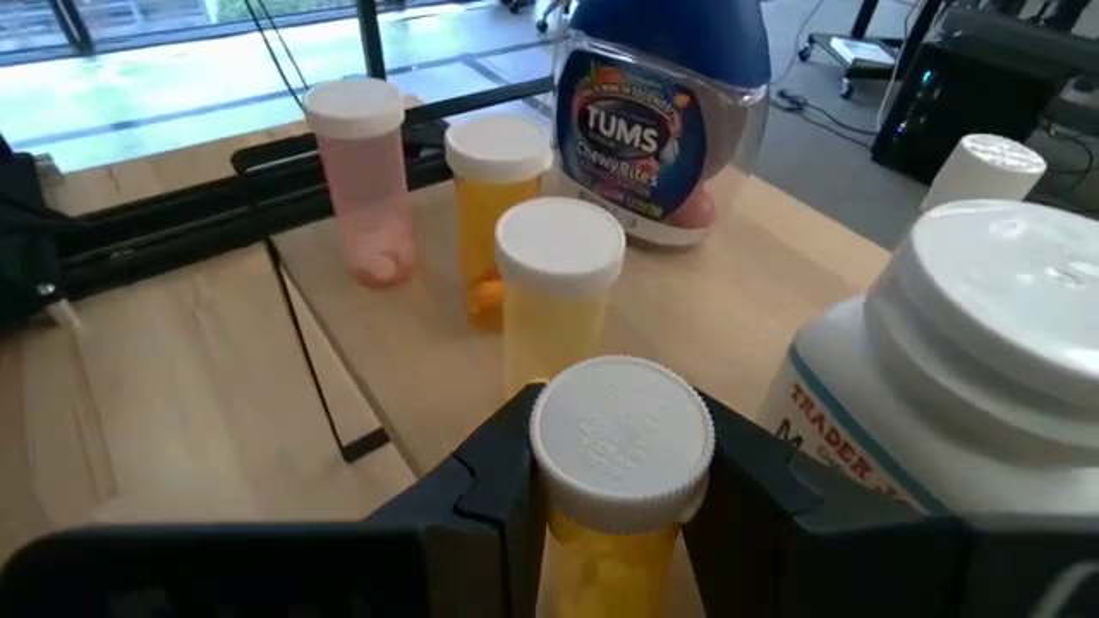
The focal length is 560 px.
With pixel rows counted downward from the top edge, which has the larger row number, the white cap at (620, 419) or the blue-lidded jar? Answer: The white cap
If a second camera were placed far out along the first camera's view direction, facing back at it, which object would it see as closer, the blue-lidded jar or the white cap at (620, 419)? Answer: The blue-lidded jar
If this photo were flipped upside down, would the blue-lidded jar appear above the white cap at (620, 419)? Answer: No
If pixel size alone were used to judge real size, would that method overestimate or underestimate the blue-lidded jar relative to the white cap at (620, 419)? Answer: Underestimate
